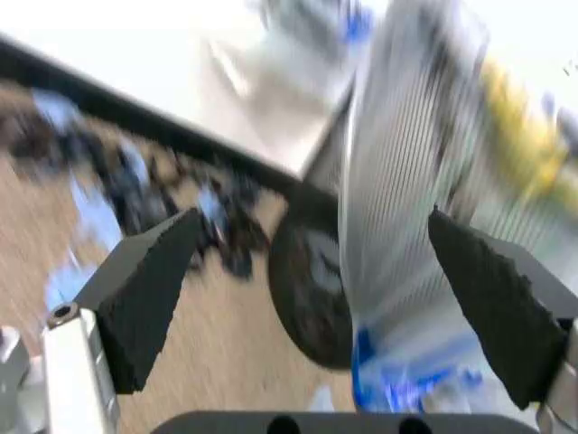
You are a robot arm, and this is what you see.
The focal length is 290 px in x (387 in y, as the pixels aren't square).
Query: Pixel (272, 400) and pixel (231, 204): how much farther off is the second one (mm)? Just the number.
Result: 109
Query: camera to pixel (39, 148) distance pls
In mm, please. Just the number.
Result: 370
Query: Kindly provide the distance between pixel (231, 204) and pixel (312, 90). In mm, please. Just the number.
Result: 228
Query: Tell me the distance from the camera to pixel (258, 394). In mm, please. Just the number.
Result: 419
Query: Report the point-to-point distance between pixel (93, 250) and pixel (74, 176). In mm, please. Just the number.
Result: 86
